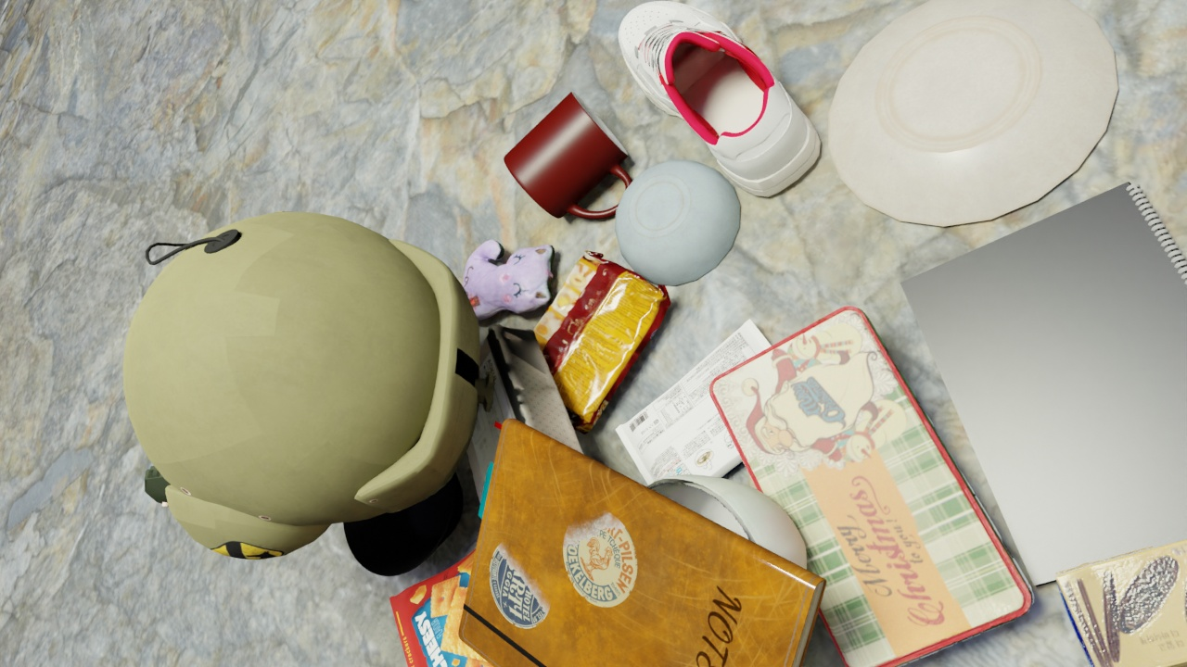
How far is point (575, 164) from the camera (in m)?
0.704
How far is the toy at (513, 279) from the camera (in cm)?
76.1
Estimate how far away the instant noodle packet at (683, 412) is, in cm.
62.0
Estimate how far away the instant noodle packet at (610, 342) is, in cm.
69.1
